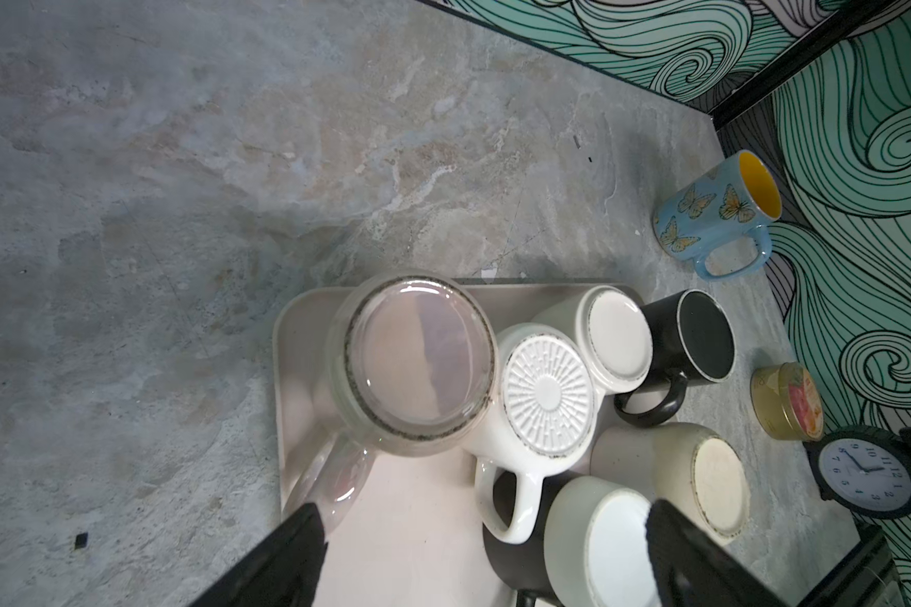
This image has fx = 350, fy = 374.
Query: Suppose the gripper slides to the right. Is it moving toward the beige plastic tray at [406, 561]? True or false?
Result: false
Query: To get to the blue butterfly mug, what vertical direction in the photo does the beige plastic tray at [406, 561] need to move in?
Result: up
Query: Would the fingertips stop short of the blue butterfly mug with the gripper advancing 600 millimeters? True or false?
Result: false
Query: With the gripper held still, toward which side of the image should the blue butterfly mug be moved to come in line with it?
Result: left
